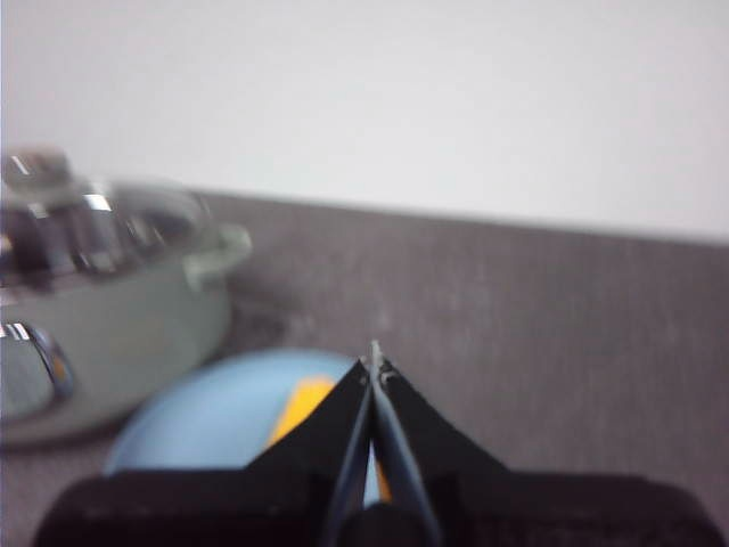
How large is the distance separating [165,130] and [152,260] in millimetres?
623

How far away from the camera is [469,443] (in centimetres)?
8.9

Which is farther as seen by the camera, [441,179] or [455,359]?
[441,179]

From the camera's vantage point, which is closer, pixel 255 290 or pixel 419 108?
pixel 255 290

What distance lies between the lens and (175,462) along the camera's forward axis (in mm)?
350

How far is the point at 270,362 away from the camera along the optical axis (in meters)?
0.42

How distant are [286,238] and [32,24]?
0.62 m

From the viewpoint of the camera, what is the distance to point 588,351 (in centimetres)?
46.8

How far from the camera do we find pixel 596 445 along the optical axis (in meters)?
0.37

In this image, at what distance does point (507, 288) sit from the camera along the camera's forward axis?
57.5cm

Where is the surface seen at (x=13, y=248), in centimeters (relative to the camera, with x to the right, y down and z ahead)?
(-30.7, -1.9, 43.9)

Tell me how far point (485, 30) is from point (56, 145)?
2.651 ft

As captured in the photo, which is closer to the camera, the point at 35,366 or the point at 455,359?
the point at 35,366

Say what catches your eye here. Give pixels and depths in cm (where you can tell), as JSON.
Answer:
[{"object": "corn", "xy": [300, 408]}, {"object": "plate", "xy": [206, 421], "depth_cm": 38.2}]

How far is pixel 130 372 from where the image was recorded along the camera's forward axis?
1.169 ft

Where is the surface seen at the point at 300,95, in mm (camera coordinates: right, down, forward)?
(-112, -271, 788)

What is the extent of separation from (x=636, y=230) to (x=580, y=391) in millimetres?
386

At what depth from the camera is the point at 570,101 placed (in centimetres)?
67.5
